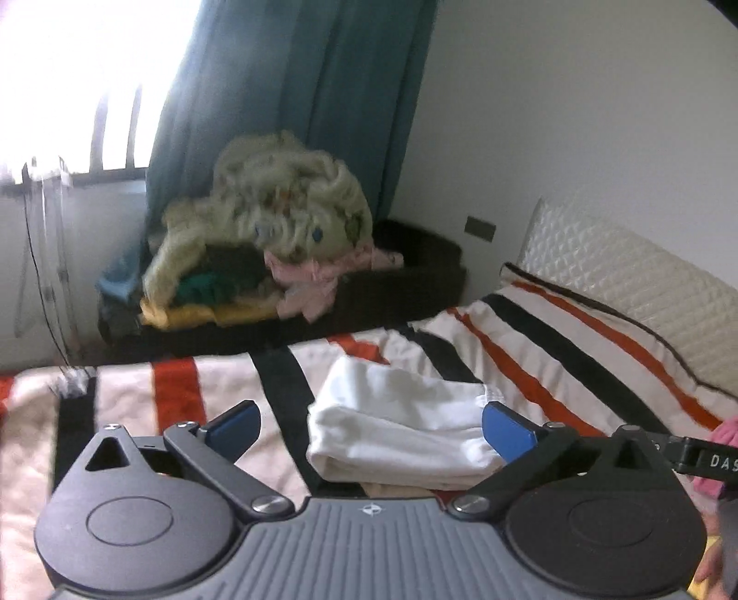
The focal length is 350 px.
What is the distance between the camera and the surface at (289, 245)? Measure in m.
~1.312 meters

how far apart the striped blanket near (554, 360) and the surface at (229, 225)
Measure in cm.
~126.5 centimeters

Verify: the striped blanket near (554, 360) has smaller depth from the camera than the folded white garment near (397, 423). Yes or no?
no

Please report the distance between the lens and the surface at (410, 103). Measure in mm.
~1784 millimeters

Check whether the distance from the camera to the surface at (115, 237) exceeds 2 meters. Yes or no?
no

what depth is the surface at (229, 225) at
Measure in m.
~1.279 meters

